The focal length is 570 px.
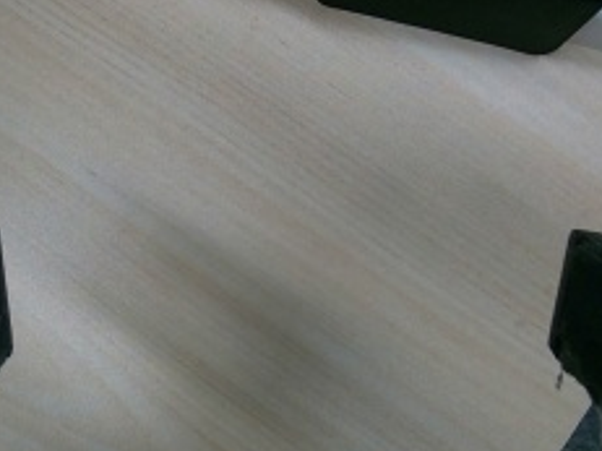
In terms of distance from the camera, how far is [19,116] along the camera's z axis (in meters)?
0.143

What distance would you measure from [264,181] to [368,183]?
0.091 feet

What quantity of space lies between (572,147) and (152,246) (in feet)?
0.379

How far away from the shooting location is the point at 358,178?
0.154 metres

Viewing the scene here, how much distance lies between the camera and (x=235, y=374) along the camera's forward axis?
150mm

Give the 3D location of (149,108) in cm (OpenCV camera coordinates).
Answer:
(-4.1, -3.1, 14.7)

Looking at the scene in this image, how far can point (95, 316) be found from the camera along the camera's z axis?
14.6 centimetres

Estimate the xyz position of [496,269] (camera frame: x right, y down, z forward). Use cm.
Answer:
(5.1, 1.2, 15.9)

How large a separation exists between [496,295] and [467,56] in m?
0.065

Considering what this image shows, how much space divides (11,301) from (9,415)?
0.030 metres

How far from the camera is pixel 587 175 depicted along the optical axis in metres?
0.162

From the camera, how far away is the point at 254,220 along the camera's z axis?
151 millimetres

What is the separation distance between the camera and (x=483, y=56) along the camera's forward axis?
15.9 cm

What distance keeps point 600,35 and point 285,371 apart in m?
0.119

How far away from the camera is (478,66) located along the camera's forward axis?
0.158 meters

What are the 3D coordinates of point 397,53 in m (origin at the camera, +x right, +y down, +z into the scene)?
(0.025, -0.046, 0.156)

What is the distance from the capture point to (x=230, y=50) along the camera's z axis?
150 millimetres

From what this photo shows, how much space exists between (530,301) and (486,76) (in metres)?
0.061
